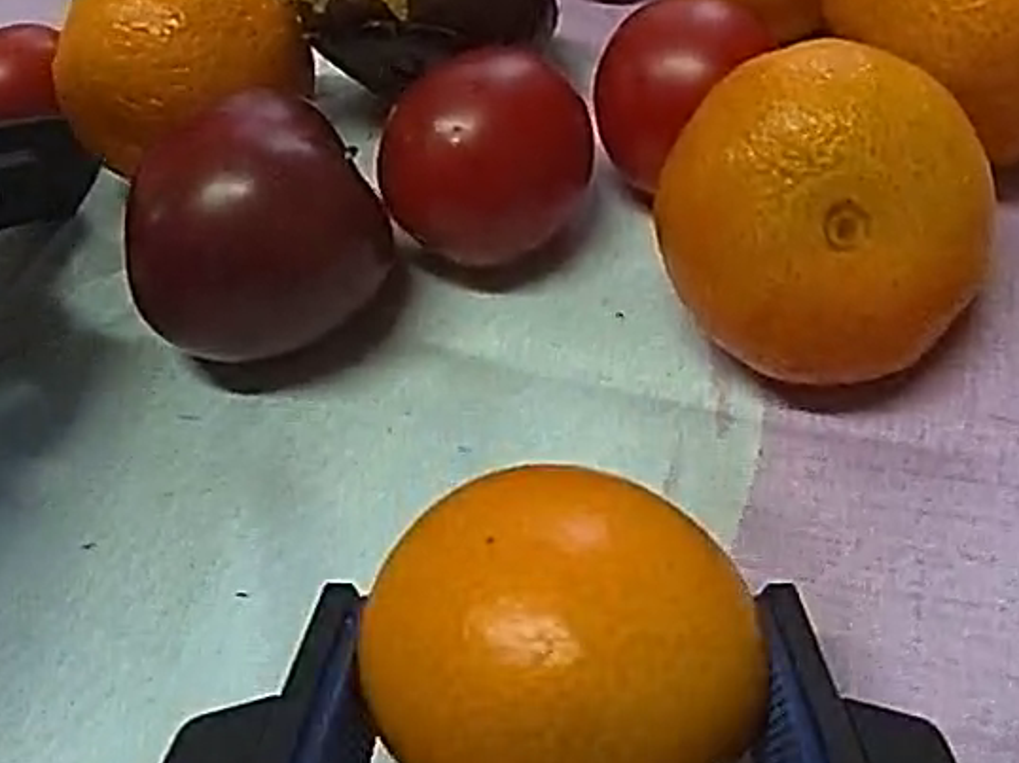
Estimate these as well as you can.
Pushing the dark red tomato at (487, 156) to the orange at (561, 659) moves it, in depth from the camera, closer
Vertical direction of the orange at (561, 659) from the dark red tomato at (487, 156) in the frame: down
